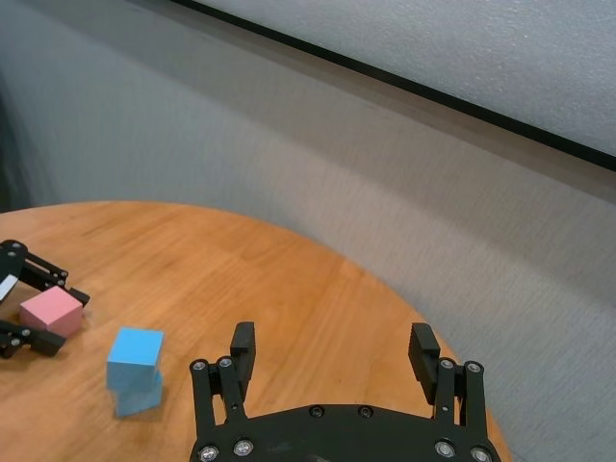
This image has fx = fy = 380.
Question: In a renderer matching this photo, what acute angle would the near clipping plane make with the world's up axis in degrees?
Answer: 29

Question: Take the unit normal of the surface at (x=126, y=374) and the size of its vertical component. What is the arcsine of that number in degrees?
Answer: 3

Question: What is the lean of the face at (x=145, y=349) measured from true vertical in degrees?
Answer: 90

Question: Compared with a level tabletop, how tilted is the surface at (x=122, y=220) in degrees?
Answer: 0

